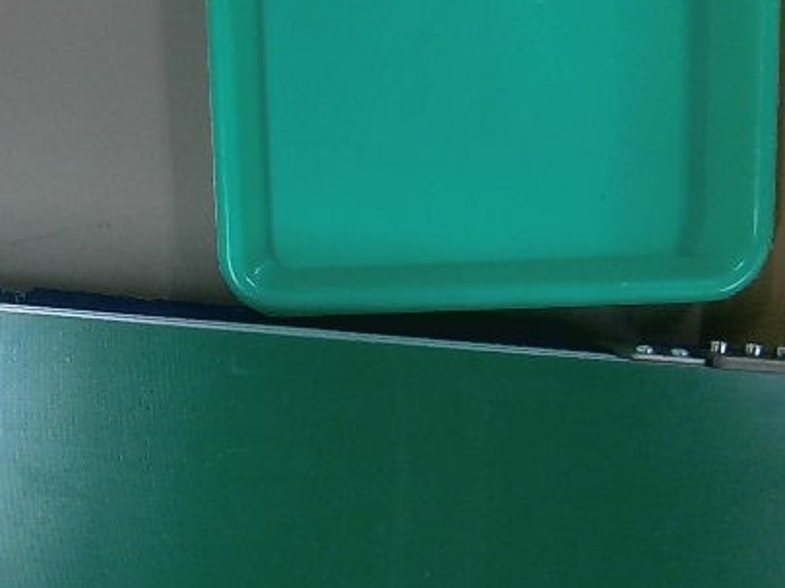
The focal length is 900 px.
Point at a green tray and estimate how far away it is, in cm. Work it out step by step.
Location: (491, 101)
Opposite edges: (214, 104), (776, 104)
Size in pixels = 776 - 214 = 562 px
Actual size ≈ 24.9 cm
Depth = focal length × actual size / size in pixels = 900 × 24.9 / 562 = 39.9 cm
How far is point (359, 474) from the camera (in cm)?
38.2
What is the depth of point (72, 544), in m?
0.387
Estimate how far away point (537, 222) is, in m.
0.429
